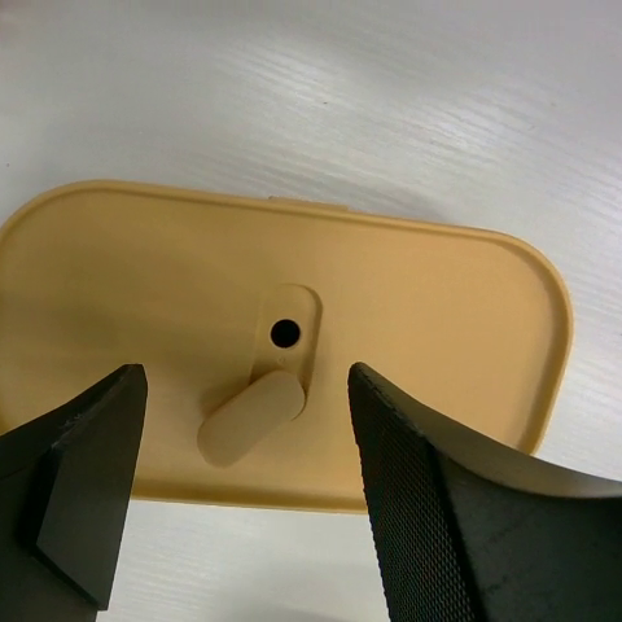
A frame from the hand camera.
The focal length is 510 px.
How far must the end effector move forward until its tips are level with the lid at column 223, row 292?
(A) 1 inch (B) 2 inches (C) 9 inches (D) 4 inches
(A) 1 inch
Is the gripper's aim off the lid by no more than 1 inch?
(A) Yes (B) No
(A) Yes
